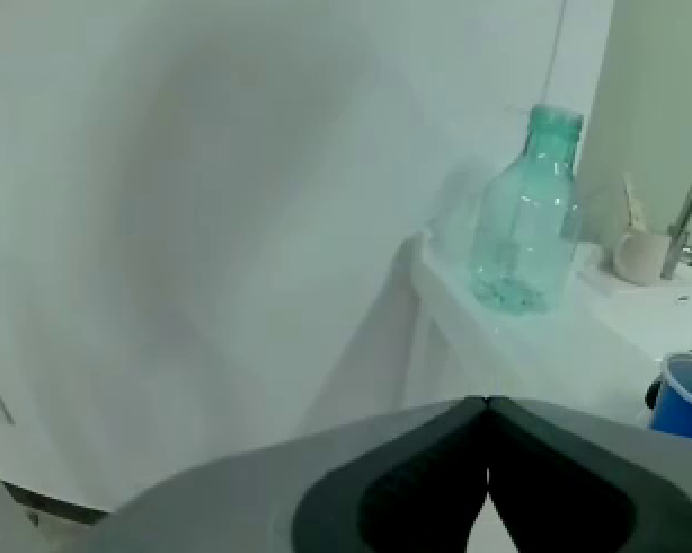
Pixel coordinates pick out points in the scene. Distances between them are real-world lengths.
| est. distance the point at x=260, y=68 to the point at x=357, y=165 | 17.4 cm |
| est. distance the point at x=375, y=285 to the point at x=645, y=290 | 45.6 cm |
| deeper of the point at x=260, y=68 and the point at x=375, y=285 | The point at x=375, y=285 |
| the point at x=249, y=439 distance from the point at x=460, y=111 | 65.3 cm |
| camera depth of the point at x=357, y=165 | 44.6 cm |
| the point at x=298, y=371 depth estimate | 57.5 cm |
| the point at x=460, y=111 range from camera | 41.3 cm |
